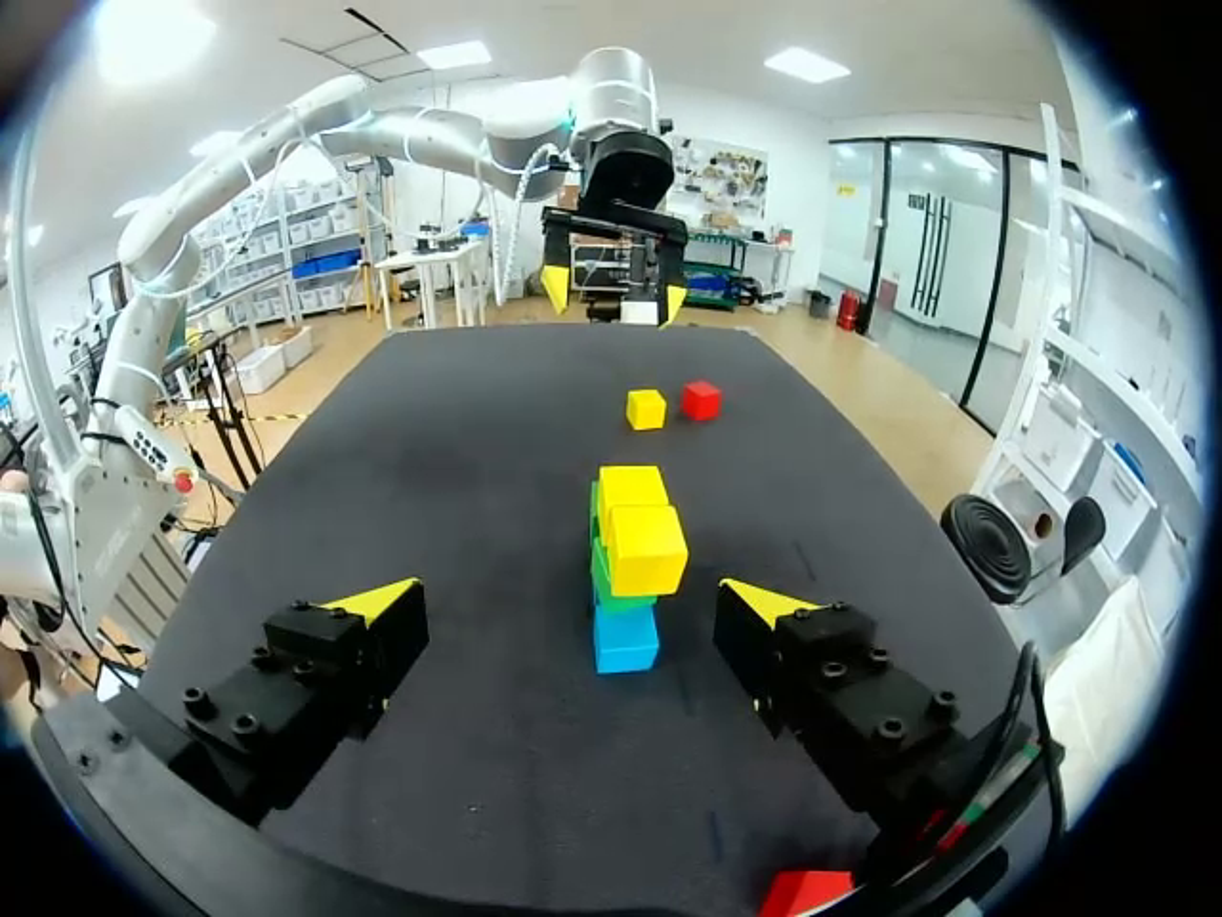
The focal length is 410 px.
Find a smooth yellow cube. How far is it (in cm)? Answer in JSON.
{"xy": [625, 486], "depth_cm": 19.7}
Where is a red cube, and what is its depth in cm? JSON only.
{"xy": [701, 400], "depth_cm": 41.5}
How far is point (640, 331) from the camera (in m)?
0.662
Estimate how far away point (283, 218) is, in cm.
301.0
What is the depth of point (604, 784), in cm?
14.1
